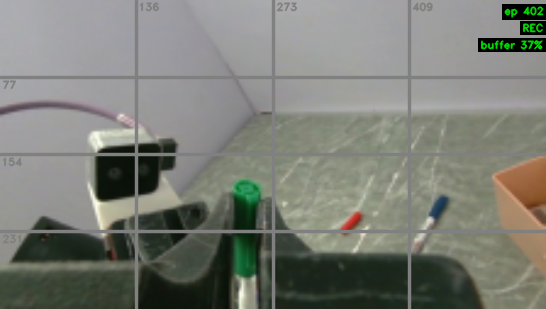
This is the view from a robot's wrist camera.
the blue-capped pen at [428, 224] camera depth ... 474 millimeters
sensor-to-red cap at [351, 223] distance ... 539 millimeters
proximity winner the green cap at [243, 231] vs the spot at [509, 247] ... the green cap at [243, 231]
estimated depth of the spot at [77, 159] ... 709 millimeters
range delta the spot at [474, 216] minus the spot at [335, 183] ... -175 millimeters
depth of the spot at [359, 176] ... 621 millimeters
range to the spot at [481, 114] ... 599 millimeters
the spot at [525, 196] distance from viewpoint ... 409 millimeters
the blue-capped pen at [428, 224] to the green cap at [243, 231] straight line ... 441 millimeters
